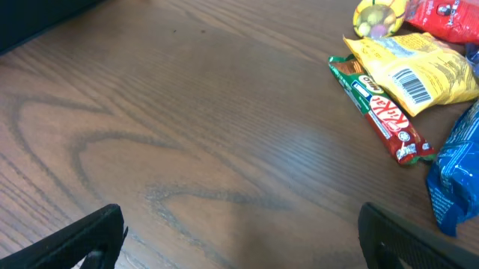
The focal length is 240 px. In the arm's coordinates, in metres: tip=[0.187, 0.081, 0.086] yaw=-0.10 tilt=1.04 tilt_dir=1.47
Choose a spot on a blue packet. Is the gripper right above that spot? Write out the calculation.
Blue packet: pixel (453, 175)
Spot straight below the gripper: (236, 258)
Offset right in the image ≈ 0.153 m
Offset up in the image ≈ 0.049 m
Image right, in the arm's axes = (cos(yaw), sin(yaw)) = (cos(-0.10), sin(-0.10)) = (0.995, -0.100)
Image up, in the arm's axes = (-sin(yaw), cos(yaw)) = (0.100, 0.995)
Move = offset right × image right + offset up × image up = 0.153 × (0.995, -0.100) + 0.049 × (0.100, 0.995) = (0.157, 0.033) m
Target = tip + move = (0.187, 0.081) + (0.157, 0.033) = (0.344, 0.114) m
Length of the move = √(0.157² + 0.033²) = 0.160 m
Lined up (within 0.02 m)? 0.160 ≥ 0.02, so no
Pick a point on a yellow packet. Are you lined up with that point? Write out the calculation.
Yellow packet: pixel (421, 71)
Spot straight below the gripper: (236, 258)
Offset right in the image ≈ 0.171 m
Offset up in the image ≈ 0.151 m
Image right, in the arm's axes = (cos(yaw), sin(yaw)) = (cos(-0.10), sin(-0.10)) = (0.995, -0.100)
Image up, in the arm's axes = (-sin(yaw), cos(yaw)) = (0.100, 0.995)
Move = offset right × image right + offset up × image up = 0.171 × (0.995, -0.100) + 0.151 × (0.100, 0.995) = (0.185, 0.133) m
Target = tip + move = (0.187, 0.081) + (0.185, 0.133) = (0.372, 0.214) m
Length of the move = √(0.185² + 0.133²) = 0.228 m
Lined up (within 0.02 m)? 0.228 ≥ 0.02, so no
